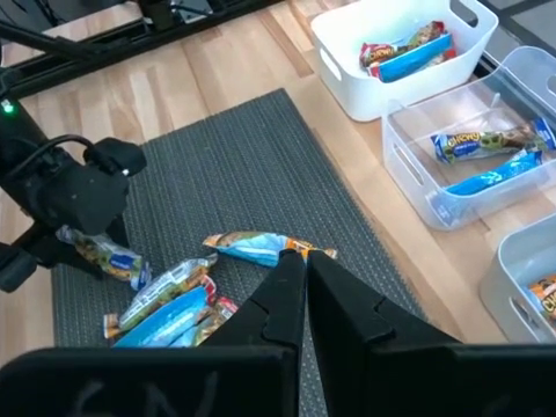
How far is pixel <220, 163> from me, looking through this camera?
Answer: The camera is 49 centimetres from pixel <220, 163>.
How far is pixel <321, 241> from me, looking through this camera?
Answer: The camera is 41 centimetres from pixel <321, 241>.
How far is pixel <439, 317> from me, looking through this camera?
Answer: The camera is 35 centimetres from pixel <439, 317>.
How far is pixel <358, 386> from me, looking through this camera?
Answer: The camera is 6 centimetres from pixel <358, 386>.
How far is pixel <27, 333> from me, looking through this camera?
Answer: The camera is 40 centimetres from pixel <27, 333>.
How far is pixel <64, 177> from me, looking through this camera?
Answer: The camera is 32 centimetres from pixel <64, 177>.
